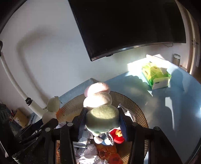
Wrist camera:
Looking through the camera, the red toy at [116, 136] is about 14.7 centimetres away.
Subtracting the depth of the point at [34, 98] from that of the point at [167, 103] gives -11.6 centimetres.
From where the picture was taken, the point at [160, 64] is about 24.0 centimetres away.
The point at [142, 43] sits 23.0 centimetres from the camera.
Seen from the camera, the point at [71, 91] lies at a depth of 37.3 centimetres.
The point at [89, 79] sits 37.5 centimetres from the camera.
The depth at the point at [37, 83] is 29.0 centimetres.
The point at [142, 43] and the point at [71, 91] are 39.0 centimetres apart.
